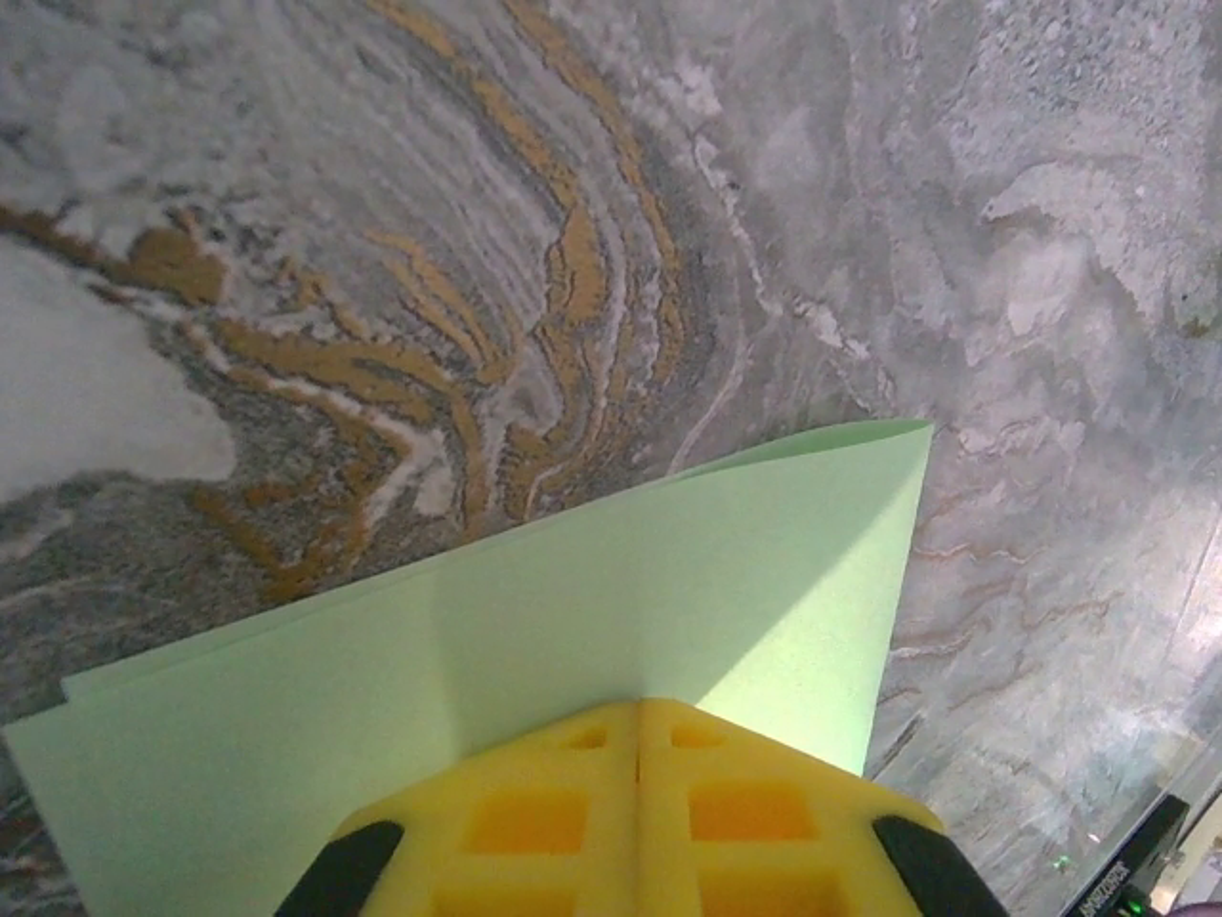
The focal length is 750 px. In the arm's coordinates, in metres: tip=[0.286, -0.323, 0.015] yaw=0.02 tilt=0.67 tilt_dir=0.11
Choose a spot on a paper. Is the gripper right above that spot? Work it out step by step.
Paper: pixel (728, 587)
Where the gripper would land: (627, 738)
Error right in the picture ≈ 0.014 m
Error up in the picture ≈ 0.017 m
Picture right, in the arm's axes = (cos(yaw), sin(yaw)) = (cos(0.02), sin(0.02)) = (1.000, 0.020)
Picture up, in the arm's axes = (-sin(yaw), cos(yaw)) = (-0.020, 1.000)
Move = error right × picture right + error up × picture up = 0.014 × (1.000, 0.020) + 0.017 × (-0.020, 1.000) = (0.014, 0.017) m
Goal = tip + move = (0.286, -0.323) + (0.014, 0.017) = (0.300, -0.306) m
Distance to move = √(0.014² + 0.017²) = 0.022 m
Lined up (within 0.02 m)? 0.022 ≥ 0.02, so no
